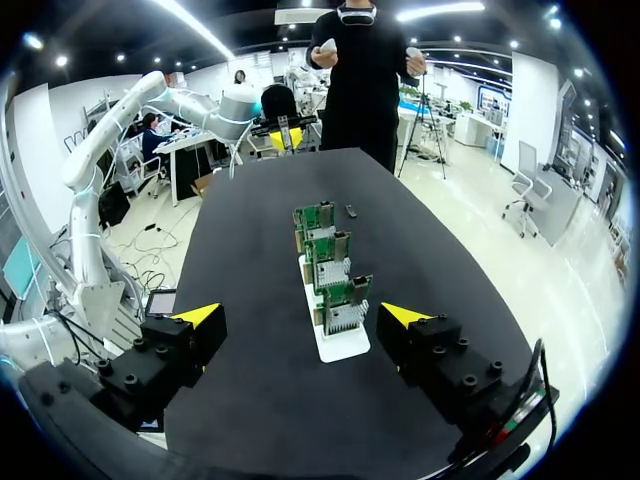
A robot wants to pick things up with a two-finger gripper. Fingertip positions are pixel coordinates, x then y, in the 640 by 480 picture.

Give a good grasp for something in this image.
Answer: [[306, 295], [381, 296]]

